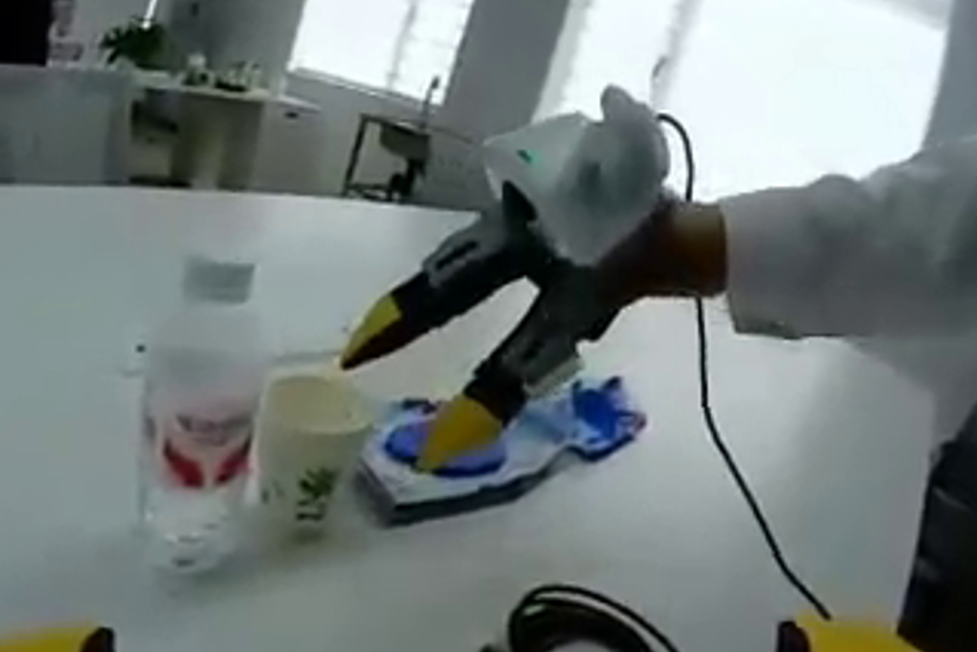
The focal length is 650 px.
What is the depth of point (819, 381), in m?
1.144
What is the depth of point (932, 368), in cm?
184.9
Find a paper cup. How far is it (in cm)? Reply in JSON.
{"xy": [316, 420], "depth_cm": 36.9}
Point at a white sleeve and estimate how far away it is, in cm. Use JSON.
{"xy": [840, 264], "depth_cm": 28.8}
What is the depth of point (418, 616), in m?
0.349
